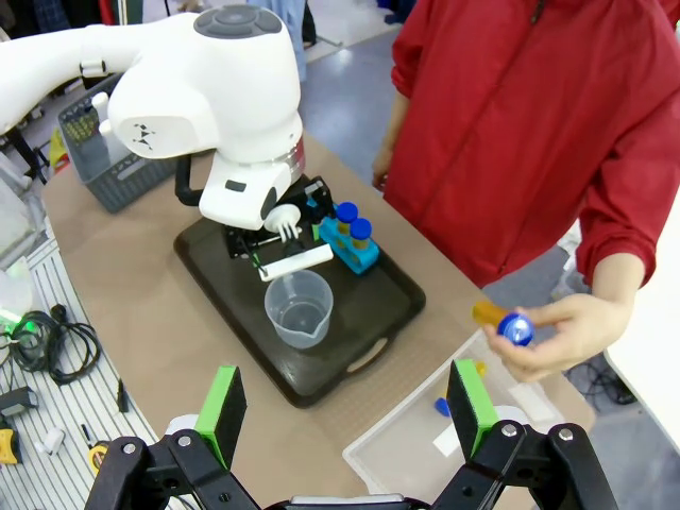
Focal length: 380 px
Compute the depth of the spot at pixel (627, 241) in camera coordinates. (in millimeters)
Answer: 404 mm
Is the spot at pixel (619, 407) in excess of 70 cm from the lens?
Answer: Yes
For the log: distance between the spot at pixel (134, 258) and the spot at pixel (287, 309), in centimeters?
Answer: 32.6 cm
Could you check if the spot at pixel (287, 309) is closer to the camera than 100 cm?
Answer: Yes
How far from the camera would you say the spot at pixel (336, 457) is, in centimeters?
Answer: 54.3 cm
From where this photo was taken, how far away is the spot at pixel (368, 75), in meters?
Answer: 2.289 m
